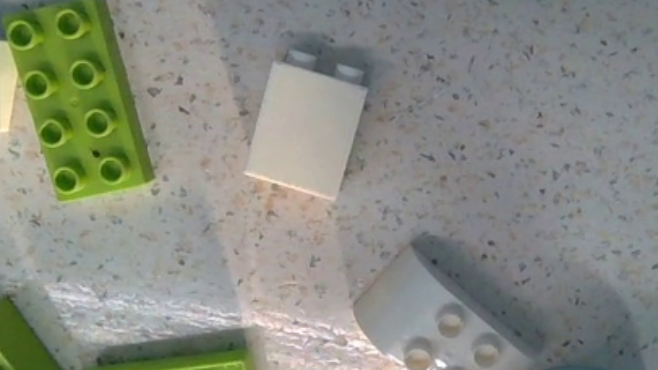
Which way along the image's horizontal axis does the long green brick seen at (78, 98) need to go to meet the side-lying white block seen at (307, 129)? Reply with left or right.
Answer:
Right.
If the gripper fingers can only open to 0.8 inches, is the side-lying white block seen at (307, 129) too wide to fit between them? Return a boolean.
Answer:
True
